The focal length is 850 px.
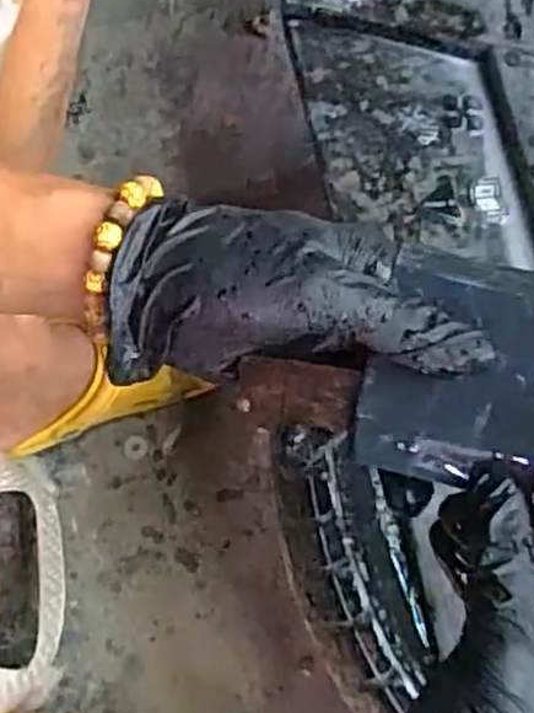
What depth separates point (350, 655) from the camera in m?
0.47

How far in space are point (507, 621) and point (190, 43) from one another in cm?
67.0

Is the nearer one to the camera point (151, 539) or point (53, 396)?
point (53, 396)

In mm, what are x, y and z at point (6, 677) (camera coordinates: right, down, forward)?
(-173, 214, 562)

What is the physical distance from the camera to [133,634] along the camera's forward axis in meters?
0.67

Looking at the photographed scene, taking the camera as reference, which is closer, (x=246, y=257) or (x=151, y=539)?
(x=246, y=257)

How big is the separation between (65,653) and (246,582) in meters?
0.15

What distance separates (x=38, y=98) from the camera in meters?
0.48

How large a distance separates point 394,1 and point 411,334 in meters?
0.33

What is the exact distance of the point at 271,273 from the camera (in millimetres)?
289

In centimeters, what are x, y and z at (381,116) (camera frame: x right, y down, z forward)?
(7.0, -14.7, 52.7)

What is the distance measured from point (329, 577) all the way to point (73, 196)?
271mm

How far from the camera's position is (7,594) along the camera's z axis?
662 mm

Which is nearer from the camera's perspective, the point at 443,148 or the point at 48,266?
the point at 48,266

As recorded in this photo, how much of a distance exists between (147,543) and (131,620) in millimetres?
60

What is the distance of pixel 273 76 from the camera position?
0.80 m

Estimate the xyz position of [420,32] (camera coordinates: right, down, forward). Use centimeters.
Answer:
(9.5, -20.1, 53.7)

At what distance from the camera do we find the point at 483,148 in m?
0.53

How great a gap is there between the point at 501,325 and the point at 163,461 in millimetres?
441

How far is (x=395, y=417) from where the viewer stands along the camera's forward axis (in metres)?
0.31

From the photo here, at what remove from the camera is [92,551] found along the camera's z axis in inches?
26.70

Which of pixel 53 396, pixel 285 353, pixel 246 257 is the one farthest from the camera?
pixel 53 396

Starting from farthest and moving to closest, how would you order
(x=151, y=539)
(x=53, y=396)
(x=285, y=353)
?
(x=151, y=539)
(x=53, y=396)
(x=285, y=353)
